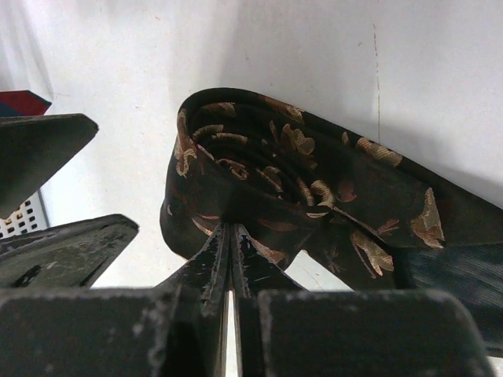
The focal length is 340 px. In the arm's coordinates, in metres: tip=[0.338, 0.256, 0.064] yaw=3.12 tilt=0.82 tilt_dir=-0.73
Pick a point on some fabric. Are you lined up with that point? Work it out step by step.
Fabric: pixel (273, 170)
Where the gripper would land, going straight down: (293, 190)
Offset right in the image ~ -0.003 m
Offset up in the image ~ 0.016 m
Image right, in the arm's axes = (cos(yaw), sin(yaw)) = (cos(3.12), sin(3.12)) = (-1.000, 0.022)
Image up, in the arm's axes = (-sin(yaw), cos(yaw)) = (-0.022, -1.000)
Move = offset right * image right + offset up * image up = -0.003 * (-1.000, 0.022) + 0.016 * (-0.022, -1.000) = (0.003, -0.016) m
New position = tip + move = (0.338, 0.256) + (0.003, -0.016) = (0.341, 0.240) m
Distance to move = sqrt(0.003**2 + (-0.016)**2) = 0.016 m
Lined up (within 0.02 m)? 0.016 < 0.02, so yes
